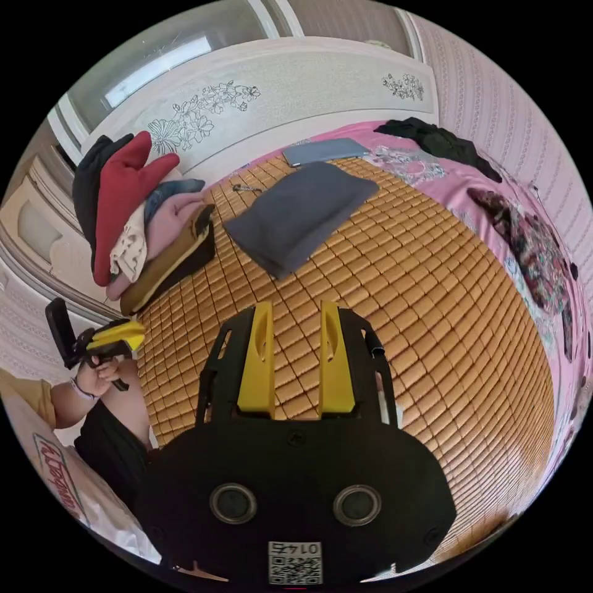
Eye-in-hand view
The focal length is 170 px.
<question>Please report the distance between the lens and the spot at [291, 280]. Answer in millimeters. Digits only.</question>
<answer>236</answer>
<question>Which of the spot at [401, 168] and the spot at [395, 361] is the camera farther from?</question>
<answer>spot at [401, 168]</answer>
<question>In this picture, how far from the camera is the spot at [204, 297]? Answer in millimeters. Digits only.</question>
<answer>257</answer>
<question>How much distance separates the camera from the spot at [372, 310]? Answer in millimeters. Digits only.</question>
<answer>196</answer>
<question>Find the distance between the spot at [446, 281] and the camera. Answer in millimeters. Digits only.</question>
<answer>186</answer>
